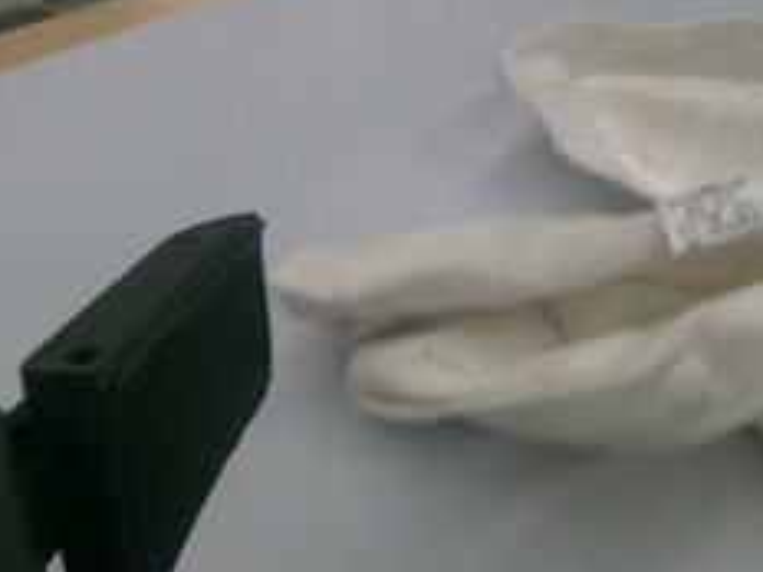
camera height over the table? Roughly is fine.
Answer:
About 17 cm.
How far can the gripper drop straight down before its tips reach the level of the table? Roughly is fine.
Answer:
About 9 cm.
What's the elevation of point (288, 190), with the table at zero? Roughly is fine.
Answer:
About 0 cm.
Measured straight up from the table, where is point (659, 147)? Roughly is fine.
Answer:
About 2 cm.
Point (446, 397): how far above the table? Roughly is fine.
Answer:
About 2 cm.
